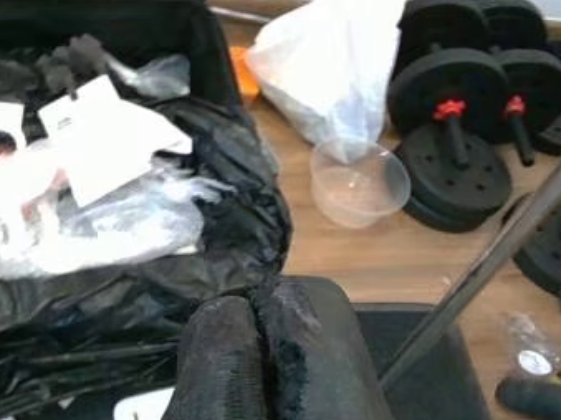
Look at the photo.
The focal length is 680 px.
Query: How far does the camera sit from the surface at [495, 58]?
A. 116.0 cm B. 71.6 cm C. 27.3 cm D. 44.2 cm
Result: A. 116.0 cm
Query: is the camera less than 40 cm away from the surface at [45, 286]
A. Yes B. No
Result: B. No
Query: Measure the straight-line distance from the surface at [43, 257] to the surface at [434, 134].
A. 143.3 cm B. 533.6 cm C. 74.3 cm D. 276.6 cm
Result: C. 74.3 cm
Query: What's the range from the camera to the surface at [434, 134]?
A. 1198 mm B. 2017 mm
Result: A. 1198 mm
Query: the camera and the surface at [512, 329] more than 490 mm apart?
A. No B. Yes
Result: B. Yes
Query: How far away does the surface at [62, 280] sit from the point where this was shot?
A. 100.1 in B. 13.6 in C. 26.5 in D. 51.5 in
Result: C. 26.5 in
